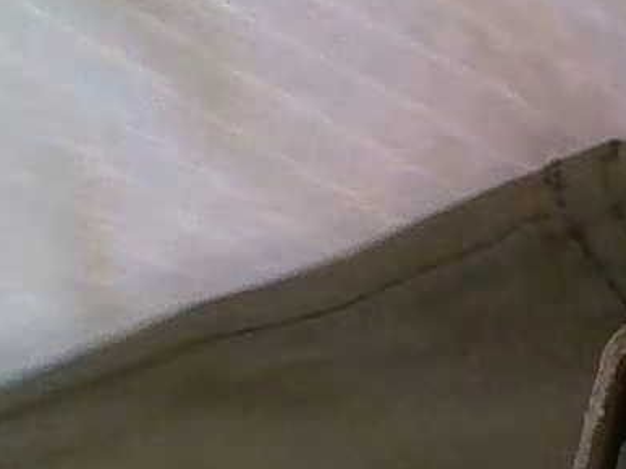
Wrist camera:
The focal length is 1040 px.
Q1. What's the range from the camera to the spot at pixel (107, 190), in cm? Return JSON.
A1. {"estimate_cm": 16.9}

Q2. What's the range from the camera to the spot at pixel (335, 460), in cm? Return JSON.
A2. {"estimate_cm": 14.3}

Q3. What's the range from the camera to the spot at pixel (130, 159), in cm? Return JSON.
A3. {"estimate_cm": 16.8}

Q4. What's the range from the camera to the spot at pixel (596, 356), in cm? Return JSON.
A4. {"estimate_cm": 12.8}

